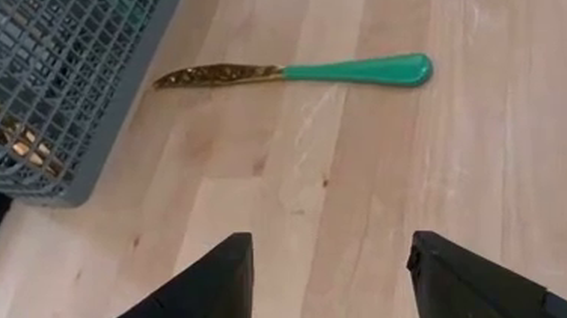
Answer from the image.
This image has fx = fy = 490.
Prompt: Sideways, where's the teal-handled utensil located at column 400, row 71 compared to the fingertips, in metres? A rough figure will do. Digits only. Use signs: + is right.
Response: 0.06

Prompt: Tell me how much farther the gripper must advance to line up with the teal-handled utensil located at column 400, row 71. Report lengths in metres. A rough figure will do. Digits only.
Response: 0.20

